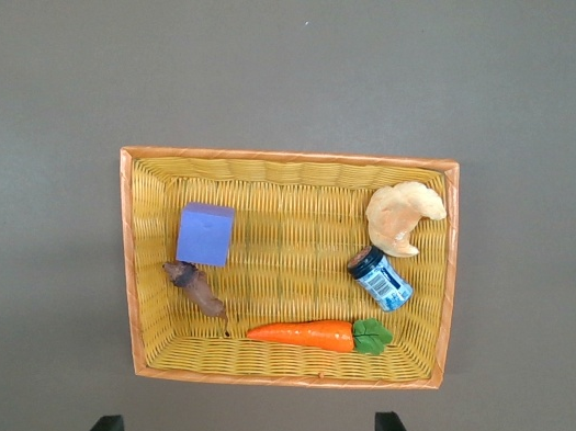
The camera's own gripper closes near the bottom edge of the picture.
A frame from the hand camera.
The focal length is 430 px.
Measured from the fingertips, the yellow basket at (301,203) is 41.6 centimetres away.
